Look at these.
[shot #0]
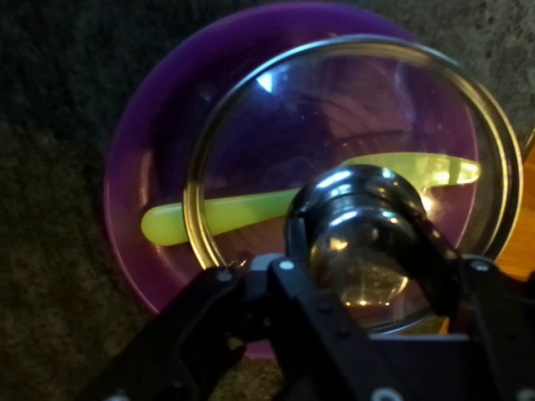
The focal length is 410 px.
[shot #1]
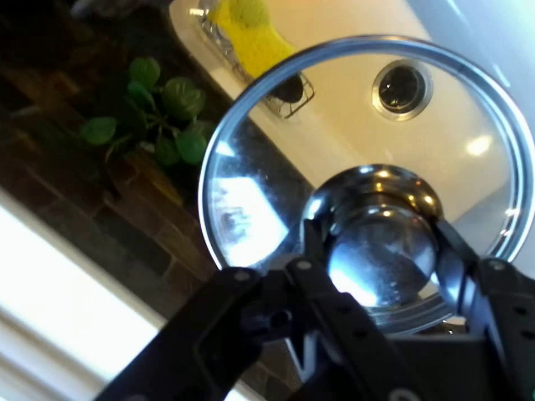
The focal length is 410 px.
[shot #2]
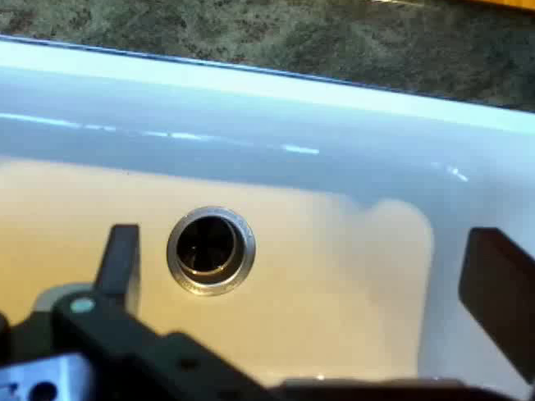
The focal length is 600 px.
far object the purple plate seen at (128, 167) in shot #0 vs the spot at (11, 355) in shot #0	spot at (11, 355) in shot #0
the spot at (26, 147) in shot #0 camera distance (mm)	189
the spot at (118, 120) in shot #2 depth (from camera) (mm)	664
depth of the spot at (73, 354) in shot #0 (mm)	232
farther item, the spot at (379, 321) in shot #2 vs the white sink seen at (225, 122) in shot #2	spot at (379, 321) in shot #2
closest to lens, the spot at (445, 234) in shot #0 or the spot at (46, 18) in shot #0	spot at (46, 18) in shot #0
